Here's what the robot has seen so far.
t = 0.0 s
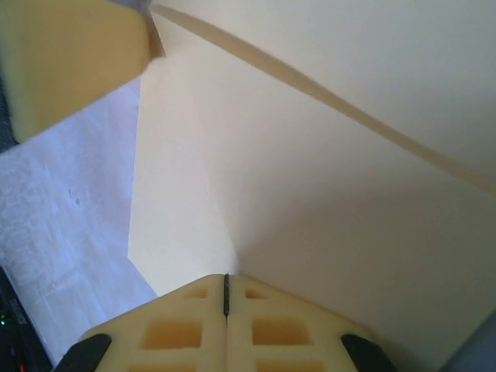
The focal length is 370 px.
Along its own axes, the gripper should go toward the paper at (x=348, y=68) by 20 millimeters right and 59 millimeters up.
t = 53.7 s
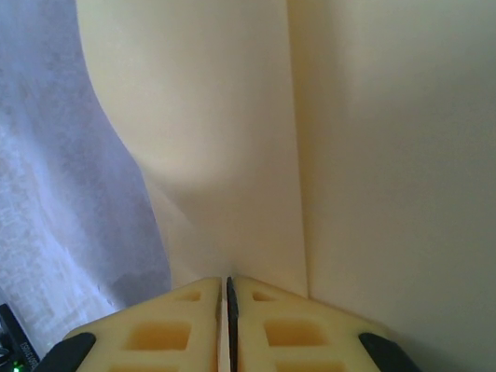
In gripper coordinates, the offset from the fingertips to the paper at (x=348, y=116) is 20 millimeters right, 52 millimeters up and 10 millimeters back.
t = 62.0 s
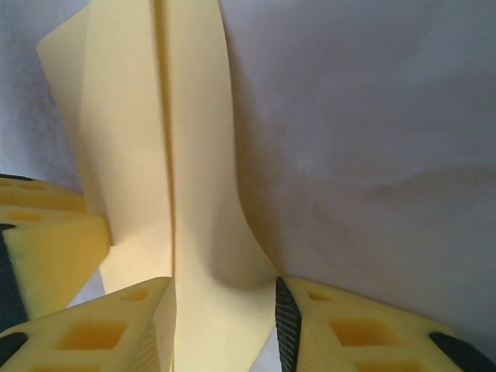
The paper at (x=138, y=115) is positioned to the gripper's left.
